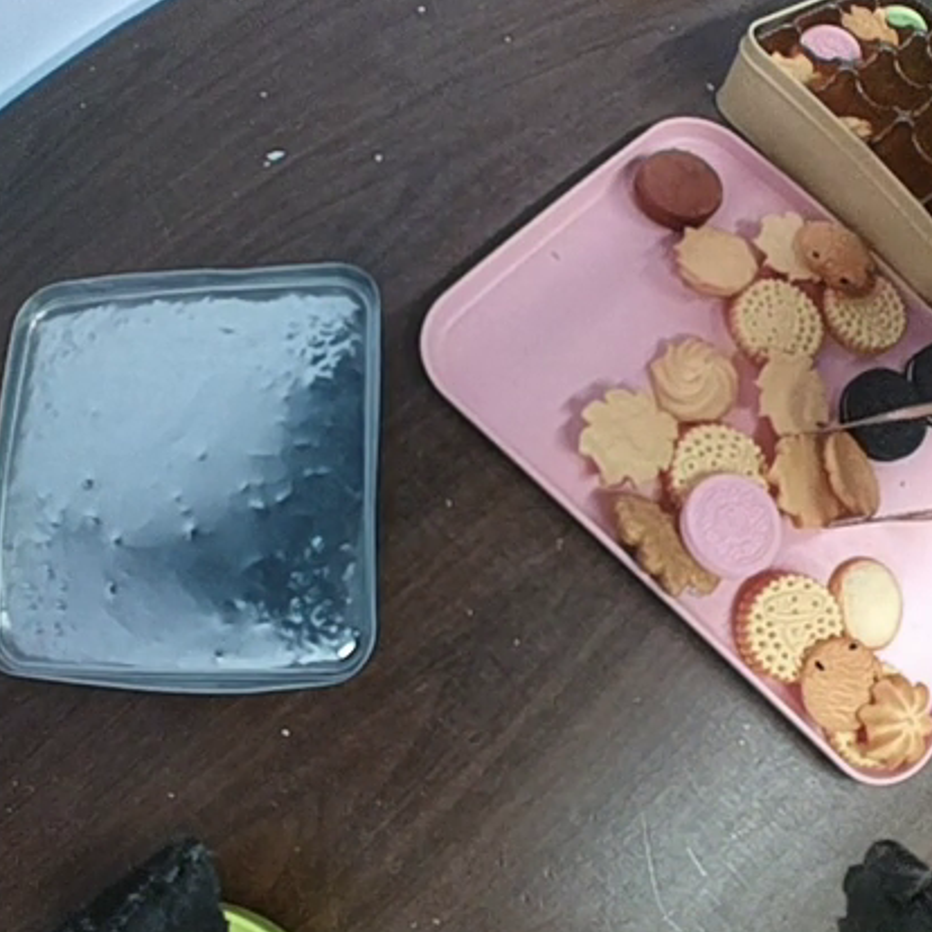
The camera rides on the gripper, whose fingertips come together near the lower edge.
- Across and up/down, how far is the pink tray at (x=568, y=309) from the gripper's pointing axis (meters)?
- right 0.015 m, then up 0.027 m
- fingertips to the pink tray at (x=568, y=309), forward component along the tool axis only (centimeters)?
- approx. 28.8 cm
